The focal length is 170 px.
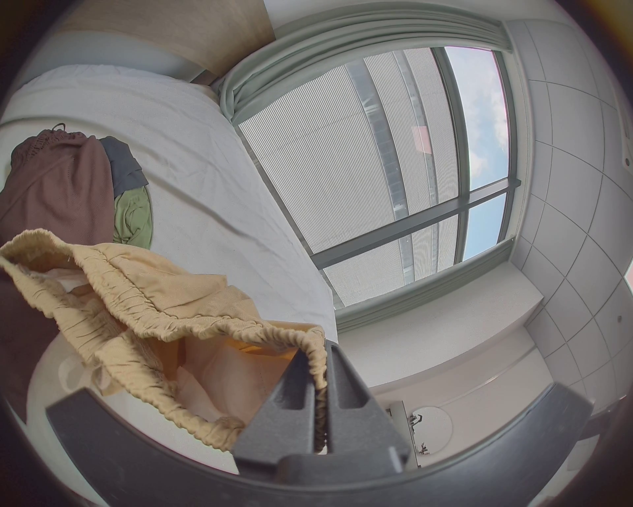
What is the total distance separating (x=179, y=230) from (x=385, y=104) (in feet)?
4.58

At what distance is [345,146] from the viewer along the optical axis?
3.563 feet

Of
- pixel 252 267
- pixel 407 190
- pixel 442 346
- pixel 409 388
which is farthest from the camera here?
pixel 409 388

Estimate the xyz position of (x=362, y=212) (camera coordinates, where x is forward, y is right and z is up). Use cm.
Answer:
(143.2, 40.8, 36.2)

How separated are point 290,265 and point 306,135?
879 mm

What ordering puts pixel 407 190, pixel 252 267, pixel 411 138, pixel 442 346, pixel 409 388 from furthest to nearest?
pixel 409 388
pixel 442 346
pixel 407 190
pixel 411 138
pixel 252 267

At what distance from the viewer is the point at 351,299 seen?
76.07 inches

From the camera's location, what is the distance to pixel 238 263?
1.813 ft

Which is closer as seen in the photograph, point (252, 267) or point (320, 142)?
point (252, 267)

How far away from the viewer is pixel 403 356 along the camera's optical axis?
1626 millimetres

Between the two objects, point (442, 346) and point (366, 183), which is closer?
point (366, 183)

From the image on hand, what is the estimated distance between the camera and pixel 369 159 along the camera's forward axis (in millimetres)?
1155

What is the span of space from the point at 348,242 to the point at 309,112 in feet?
3.67

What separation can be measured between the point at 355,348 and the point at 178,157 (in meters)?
2.33

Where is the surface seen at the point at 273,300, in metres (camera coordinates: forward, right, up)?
(0.677, -0.171, -0.190)

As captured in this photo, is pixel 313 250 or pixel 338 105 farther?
pixel 313 250

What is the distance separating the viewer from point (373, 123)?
987mm

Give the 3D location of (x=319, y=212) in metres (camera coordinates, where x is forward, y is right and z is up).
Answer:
(1.401, 0.034, 0.348)

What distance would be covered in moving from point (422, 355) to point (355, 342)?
2.687 feet

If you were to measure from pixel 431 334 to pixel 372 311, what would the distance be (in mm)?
781

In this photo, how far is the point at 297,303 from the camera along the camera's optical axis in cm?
87.7

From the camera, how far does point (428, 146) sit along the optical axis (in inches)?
42.69

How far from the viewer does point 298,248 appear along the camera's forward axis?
50.35 inches
